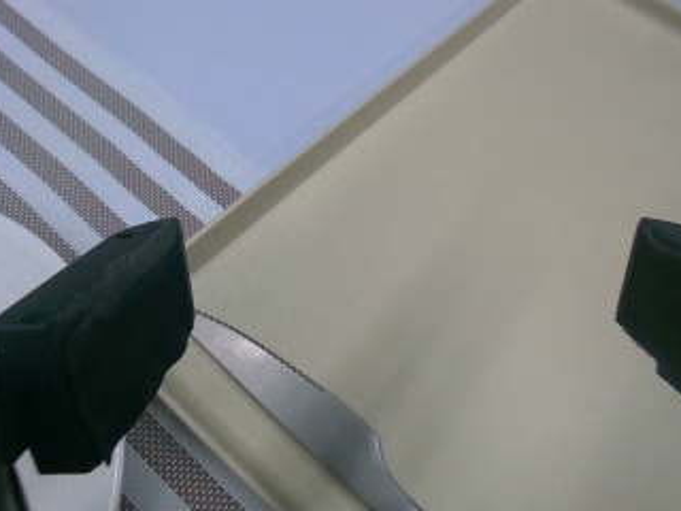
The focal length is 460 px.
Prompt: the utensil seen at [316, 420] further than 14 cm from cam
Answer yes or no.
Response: yes

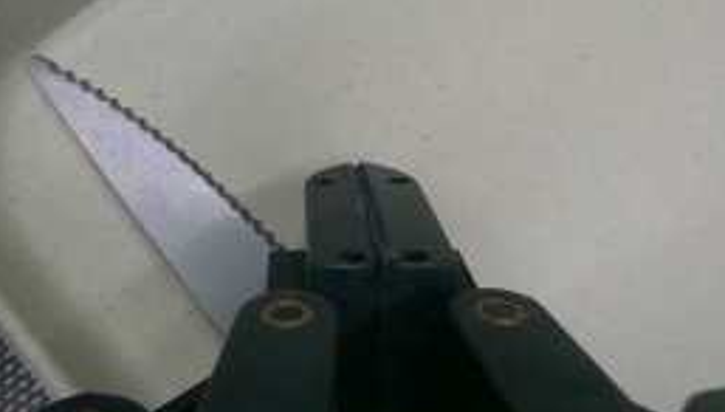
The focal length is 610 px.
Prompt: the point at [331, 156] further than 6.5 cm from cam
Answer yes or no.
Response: yes

